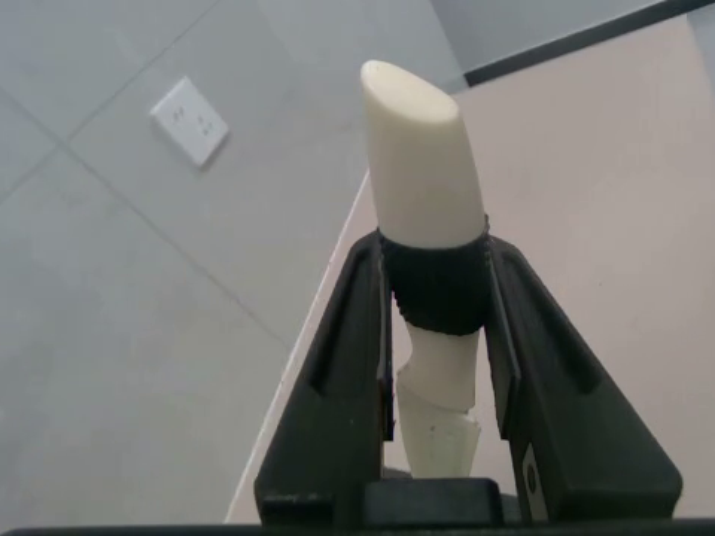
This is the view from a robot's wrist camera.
Which one's nearer, the spot at (639,377) or the spot at (164,335)? Reply in plain English.

Looking at the spot at (639,377) and the spot at (164,335), what sits nearer the lens is the spot at (639,377).

The spot at (620,97) or the spot at (167,88), which one's closer? Reply in plain English.

Out of the spot at (167,88) and the spot at (620,97), closest to the camera is the spot at (167,88).

Compute the depth of the spot at (580,219) in camera coordinates. Round it. Reply in plain English.

The spot at (580,219) sits 59 cm from the camera.

